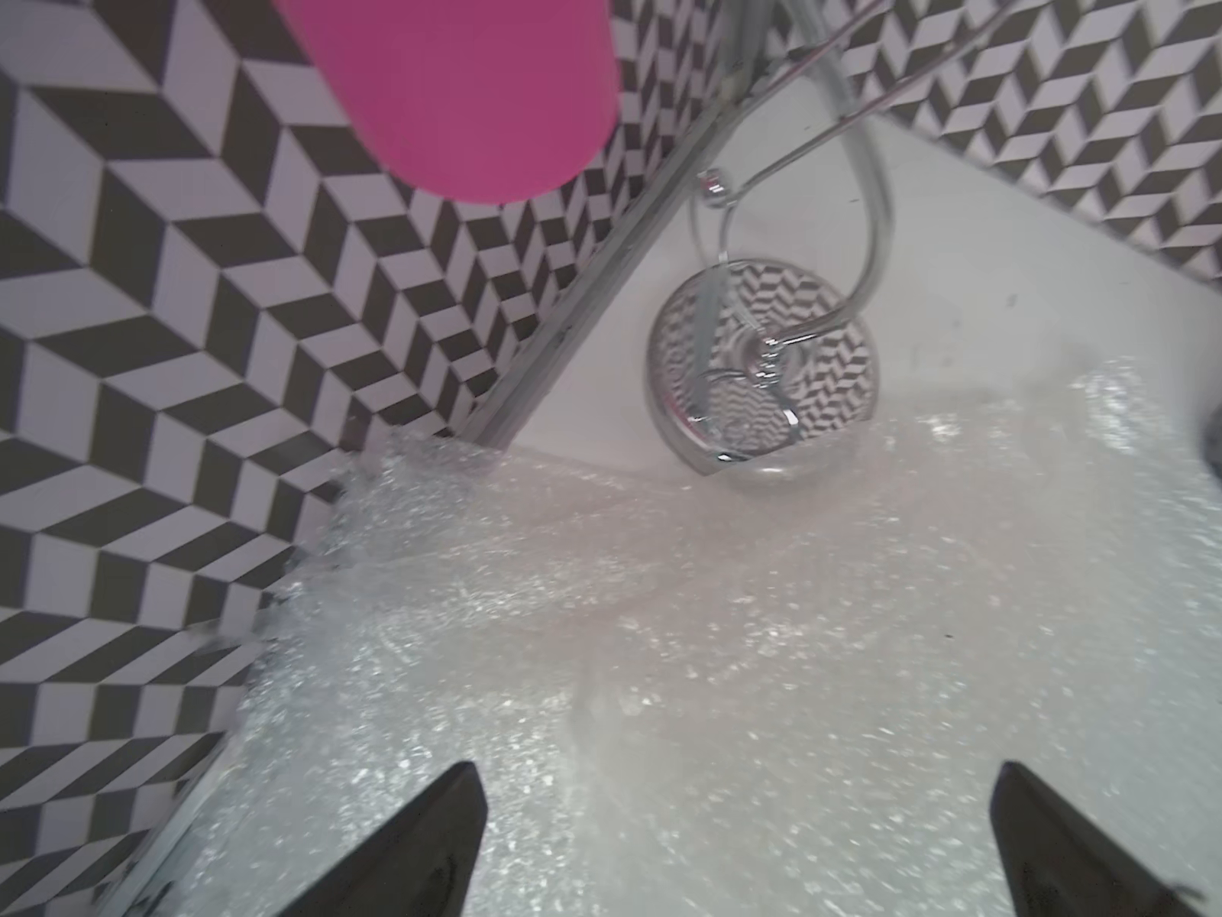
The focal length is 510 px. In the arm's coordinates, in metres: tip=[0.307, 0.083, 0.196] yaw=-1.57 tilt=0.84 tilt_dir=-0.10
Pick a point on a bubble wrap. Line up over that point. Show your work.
Bubble wrap: pixel (738, 682)
Where the gripper would land: (648, 708)
Offset right in the picture ~ 0.047 m
Offset up in the picture ~ 0.011 m
Picture right, in the arm's axes = (cos(yaw), sin(yaw)) = (cos(-1.57), sin(-1.57)) = (0.001, -1.000)
Picture up, in the arm's axes = (-sin(yaw), cos(yaw)) = (1.000, 0.001)
Move = offset right * picture right + offset up * picture up = 0.047 * (0.001, -1.000) + 0.011 * (1.000, 0.001) = (0.011, -0.047) m
Target = tip + move = (0.307, 0.083) + (0.011, -0.047) = (0.318, 0.036) m
Length of the move = sqrt(0.011**2 + (-0.047)**2) = 0.048 m
Lined up before the move (within 0.02 m)? 0.048 >= 0.02, so no
